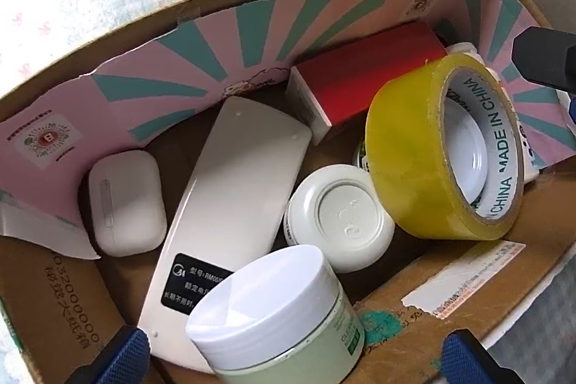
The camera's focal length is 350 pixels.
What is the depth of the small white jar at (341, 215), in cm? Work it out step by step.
Actual size ≈ 5.4 cm
Edges: (296, 189), (389, 244)
Size in the image = √((389 - 296)² + (244 - 189)²) = 108 px
Distance = focal length · actual size / size in the image = 350 · 5.4 / 108 = 17.5 cm
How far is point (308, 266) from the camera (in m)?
0.13
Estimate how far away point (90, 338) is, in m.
0.13
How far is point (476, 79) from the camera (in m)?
0.15
